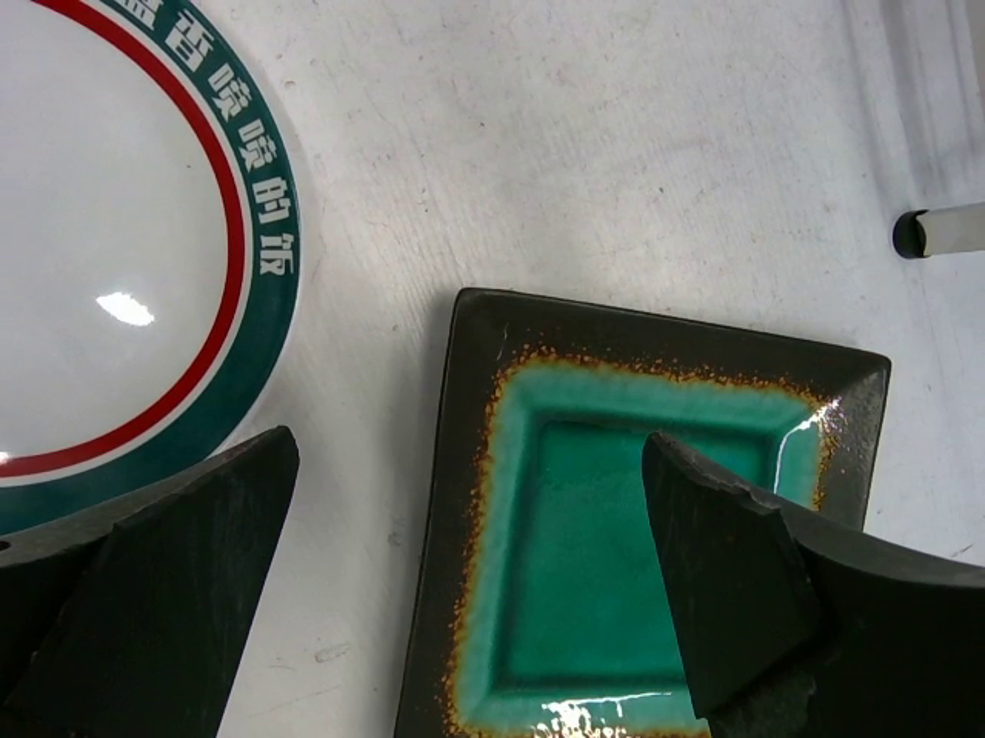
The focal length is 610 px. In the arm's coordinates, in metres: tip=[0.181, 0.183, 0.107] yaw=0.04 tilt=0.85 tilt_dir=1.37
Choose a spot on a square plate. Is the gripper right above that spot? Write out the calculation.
Square plate: at (542, 634)
Where the gripper would land: (415, 403)
Gap right in the picture ≈ 0.052 m
Gap up in the picture ≈ -0.099 m
Picture right, in the arm's axes = (cos(yaw), sin(yaw)) = (cos(0.04), sin(0.04)) = (0.999, 0.040)
Picture up, in the arm's axes = (-sin(yaw), cos(yaw)) = (-0.040, 0.999)
Move = gap right · picture right + gap up · picture up = 0.052 · (0.999, 0.040) + (-0.099) · (-0.040, 0.999) = (0.056, -0.097) m
Target = tip + move = (0.181, 0.183) + (0.056, -0.097) = (0.237, 0.086) m
Distance to move = √(0.056² + (-0.097)²) = 0.112 m
Lined up (within 0.02 m)? 0.112 ≥ 0.02, so no
